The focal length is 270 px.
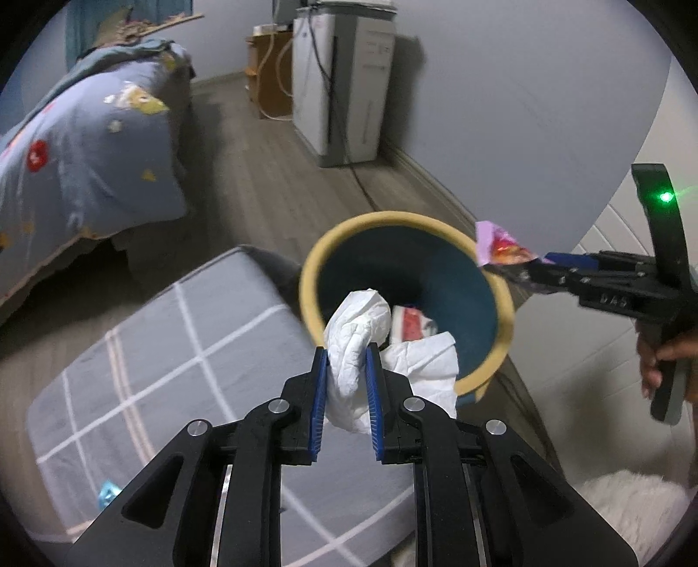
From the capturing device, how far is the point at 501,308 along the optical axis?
11.74 inches

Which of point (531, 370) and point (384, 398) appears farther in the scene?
point (531, 370)

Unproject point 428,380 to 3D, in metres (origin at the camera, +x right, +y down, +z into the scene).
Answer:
(0.044, 0.052, 0.139)

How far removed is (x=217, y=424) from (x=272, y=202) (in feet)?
2.25

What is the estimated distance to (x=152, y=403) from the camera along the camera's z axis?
0.22m

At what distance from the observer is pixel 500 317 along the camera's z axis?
0.29 m

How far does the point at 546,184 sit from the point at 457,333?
40.5 centimetres

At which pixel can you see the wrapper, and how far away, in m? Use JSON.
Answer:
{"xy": [502, 249], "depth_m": 0.199}

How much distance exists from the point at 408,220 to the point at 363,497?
34.7 centimetres

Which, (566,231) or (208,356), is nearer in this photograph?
(208,356)

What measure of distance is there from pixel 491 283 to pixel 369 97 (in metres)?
0.75

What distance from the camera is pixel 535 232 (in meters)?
0.52

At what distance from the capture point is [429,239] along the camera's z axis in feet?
1.25

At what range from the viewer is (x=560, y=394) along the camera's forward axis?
1.288ft

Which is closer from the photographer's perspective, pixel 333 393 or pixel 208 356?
pixel 333 393

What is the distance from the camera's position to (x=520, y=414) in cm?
46.1

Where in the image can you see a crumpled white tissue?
(358, 323)

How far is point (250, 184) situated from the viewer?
0.82 meters

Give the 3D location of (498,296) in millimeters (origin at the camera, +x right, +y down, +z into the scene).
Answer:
(193, 11, 309)
